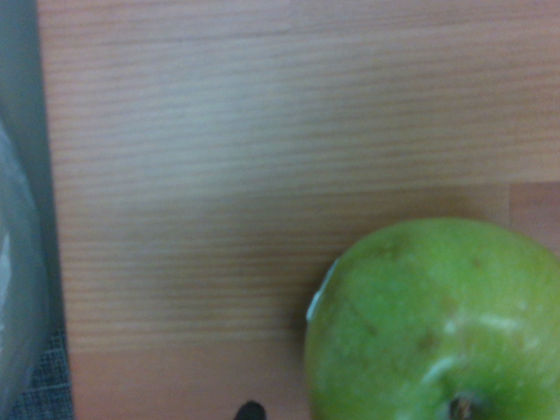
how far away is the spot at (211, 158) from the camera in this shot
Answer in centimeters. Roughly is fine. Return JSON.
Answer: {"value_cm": 18}
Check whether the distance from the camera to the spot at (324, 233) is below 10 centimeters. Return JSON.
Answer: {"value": false}
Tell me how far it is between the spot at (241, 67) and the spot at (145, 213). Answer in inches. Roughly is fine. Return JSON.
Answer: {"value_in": 2}
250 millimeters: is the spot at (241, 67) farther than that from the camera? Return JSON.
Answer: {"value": false}
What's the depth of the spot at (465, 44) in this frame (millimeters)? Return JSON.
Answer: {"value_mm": 171}
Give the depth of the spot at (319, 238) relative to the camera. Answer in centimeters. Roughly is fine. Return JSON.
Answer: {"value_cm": 18}
